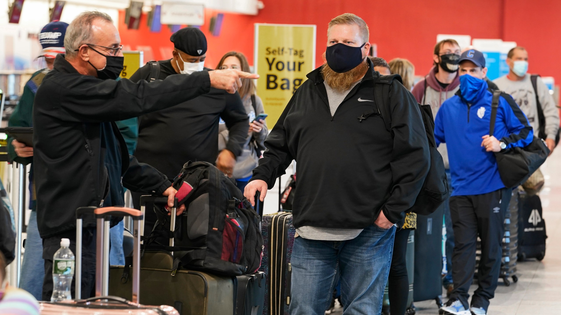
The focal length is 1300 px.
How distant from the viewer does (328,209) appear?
5.10 metres

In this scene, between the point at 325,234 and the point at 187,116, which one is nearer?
the point at 325,234

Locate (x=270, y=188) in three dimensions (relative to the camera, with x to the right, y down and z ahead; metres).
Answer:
(-0.05, 0.14, 5.82)

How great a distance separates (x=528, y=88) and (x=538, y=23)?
750 inches

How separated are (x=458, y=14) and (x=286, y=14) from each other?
5.28 m

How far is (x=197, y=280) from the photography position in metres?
5.44

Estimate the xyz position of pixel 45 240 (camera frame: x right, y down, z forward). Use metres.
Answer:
(-0.89, 0.31, 4.90)

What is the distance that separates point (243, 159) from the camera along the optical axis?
9734mm

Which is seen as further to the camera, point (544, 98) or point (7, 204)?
point (544, 98)

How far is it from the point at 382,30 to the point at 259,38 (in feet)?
68.8

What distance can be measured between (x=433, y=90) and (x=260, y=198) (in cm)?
560

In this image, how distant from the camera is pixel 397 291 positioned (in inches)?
296

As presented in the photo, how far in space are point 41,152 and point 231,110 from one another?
3.30m

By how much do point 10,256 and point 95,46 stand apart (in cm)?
86

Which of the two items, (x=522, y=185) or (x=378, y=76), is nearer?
(x=378, y=76)

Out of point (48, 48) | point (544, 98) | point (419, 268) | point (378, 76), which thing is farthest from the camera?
point (544, 98)

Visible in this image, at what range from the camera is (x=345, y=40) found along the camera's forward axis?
5.25 metres

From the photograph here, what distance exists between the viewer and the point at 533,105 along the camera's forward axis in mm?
12398

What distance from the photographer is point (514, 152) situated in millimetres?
8609

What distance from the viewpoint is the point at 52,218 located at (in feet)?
15.7

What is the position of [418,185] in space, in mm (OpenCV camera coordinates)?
(543, 111, 5102)

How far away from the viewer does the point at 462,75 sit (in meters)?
8.73

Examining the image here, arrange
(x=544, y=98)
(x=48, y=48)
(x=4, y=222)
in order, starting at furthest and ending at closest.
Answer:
(x=544, y=98), (x=48, y=48), (x=4, y=222)
